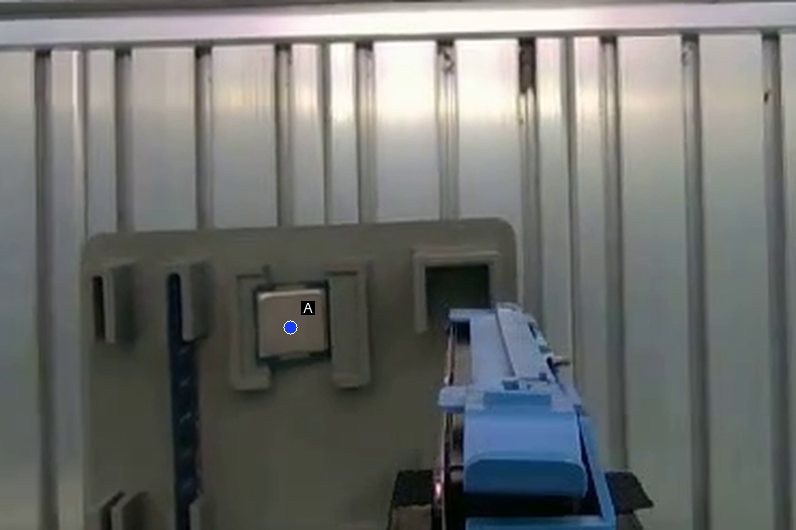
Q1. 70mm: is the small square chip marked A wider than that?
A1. no

